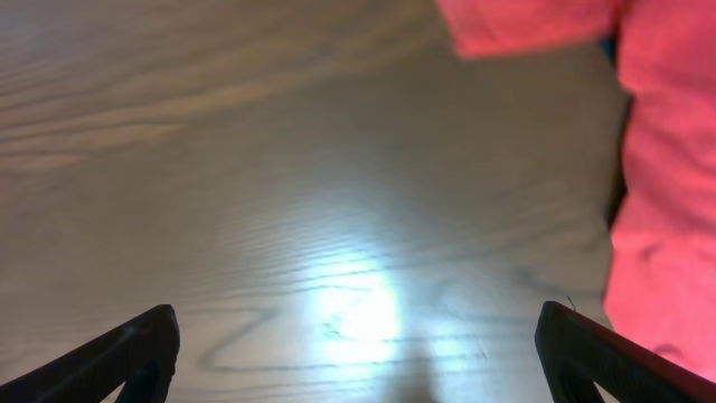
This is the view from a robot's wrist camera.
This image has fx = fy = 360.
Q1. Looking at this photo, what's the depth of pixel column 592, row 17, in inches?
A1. 9.4

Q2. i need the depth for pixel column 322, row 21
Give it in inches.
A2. 10.6

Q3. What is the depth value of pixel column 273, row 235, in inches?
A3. 12.5

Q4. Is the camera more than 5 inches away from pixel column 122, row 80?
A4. Yes.

